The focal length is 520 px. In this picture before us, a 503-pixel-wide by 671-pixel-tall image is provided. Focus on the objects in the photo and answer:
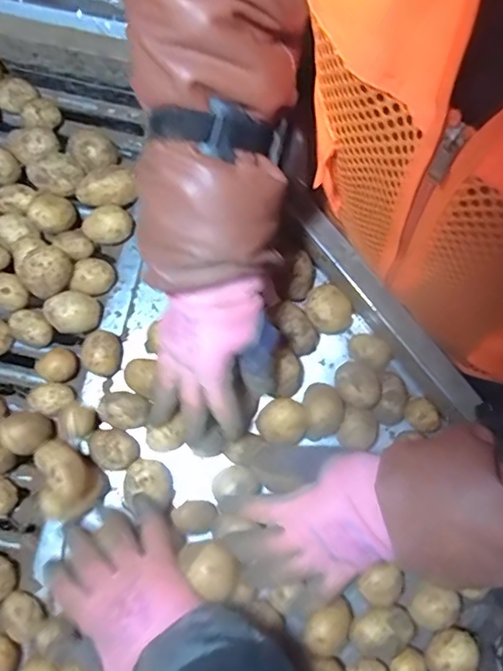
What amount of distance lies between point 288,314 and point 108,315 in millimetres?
189

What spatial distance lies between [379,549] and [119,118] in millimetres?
515

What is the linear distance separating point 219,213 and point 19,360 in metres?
0.300

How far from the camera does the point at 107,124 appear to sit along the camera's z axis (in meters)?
0.593

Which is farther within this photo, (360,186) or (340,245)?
(340,245)

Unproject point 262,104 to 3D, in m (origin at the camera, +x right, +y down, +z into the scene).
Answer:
(0.007, -0.154, 0.352)

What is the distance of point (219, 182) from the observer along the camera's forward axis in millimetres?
366

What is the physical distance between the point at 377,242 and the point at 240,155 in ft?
0.399

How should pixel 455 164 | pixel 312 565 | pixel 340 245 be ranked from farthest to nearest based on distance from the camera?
pixel 340 245 > pixel 312 565 > pixel 455 164

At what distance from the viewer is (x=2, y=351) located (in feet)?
1.740

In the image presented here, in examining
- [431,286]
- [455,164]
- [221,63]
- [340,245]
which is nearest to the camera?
[455,164]

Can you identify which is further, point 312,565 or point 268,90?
point 312,565

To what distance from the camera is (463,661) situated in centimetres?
42.1

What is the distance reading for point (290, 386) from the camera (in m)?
0.501

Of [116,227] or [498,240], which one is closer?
[498,240]

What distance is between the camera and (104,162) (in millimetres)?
551

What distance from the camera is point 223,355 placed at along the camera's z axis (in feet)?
1.324

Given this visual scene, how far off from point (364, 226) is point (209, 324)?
14.1 cm

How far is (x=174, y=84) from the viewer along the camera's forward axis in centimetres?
33.3

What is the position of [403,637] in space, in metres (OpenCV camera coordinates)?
(0.133, 0.264, 0.449)

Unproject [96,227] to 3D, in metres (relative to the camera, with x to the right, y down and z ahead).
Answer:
(-0.157, -0.110, 0.540)

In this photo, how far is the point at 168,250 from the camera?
38.3 centimetres

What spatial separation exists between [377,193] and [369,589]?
0.339 meters
